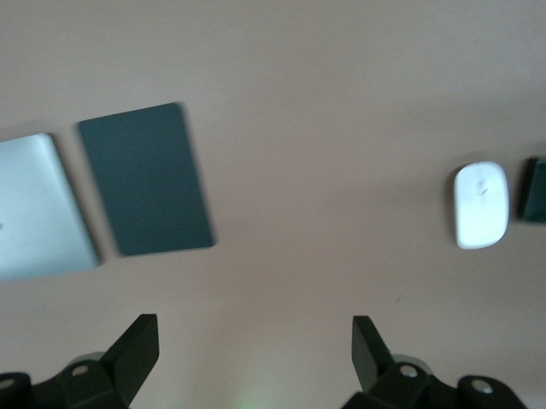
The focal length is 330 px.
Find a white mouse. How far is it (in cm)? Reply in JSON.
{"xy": [482, 206], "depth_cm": 40.7}
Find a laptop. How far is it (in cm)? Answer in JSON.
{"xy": [44, 236], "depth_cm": 50.8}
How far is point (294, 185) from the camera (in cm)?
44.8
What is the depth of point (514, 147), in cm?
40.4
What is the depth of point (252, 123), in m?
0.43
